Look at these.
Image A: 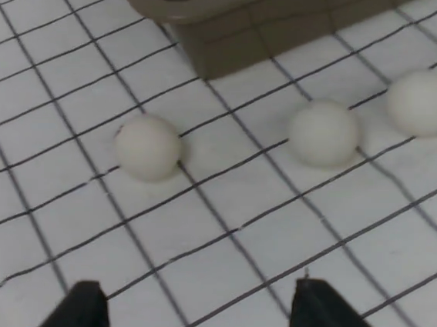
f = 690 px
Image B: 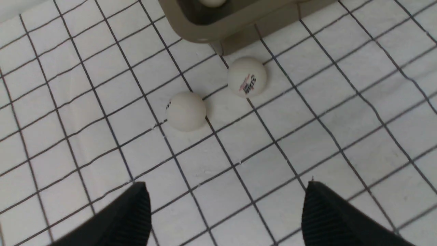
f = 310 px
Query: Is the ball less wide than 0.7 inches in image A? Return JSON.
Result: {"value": false}
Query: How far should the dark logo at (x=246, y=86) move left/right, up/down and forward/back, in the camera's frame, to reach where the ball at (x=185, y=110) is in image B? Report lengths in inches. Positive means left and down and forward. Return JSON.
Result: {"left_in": 2.3, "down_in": 0.9, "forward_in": -0.4}
